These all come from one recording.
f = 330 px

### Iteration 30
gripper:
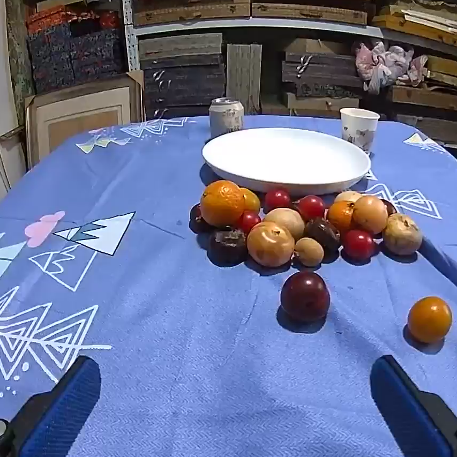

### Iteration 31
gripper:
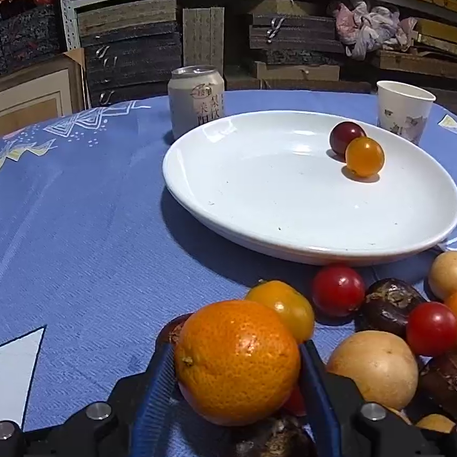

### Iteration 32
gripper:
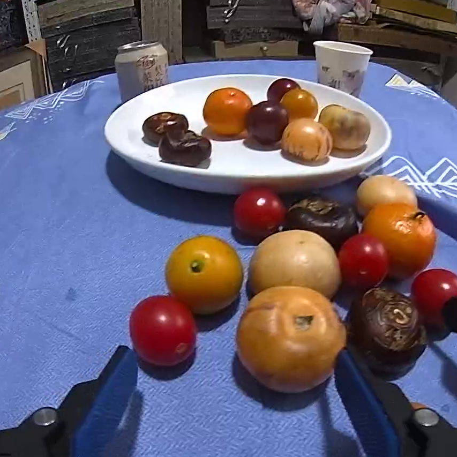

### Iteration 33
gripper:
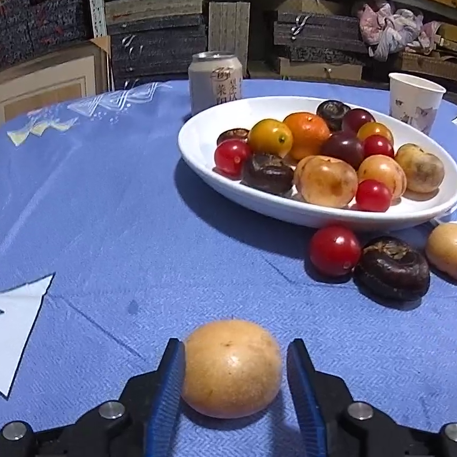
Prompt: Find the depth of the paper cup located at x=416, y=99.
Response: 298 mm.

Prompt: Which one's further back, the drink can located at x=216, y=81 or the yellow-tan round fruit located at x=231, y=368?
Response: The drink can.

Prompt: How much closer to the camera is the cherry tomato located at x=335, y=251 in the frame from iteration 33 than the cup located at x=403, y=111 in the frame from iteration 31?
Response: 124 mm.

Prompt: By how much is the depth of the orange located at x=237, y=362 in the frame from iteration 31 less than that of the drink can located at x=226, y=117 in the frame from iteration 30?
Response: 454 mm.

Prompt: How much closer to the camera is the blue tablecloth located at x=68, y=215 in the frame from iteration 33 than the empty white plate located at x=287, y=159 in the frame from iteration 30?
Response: 272 mm.

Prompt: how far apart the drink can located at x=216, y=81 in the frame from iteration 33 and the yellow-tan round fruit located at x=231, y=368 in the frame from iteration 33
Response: 327 mm.

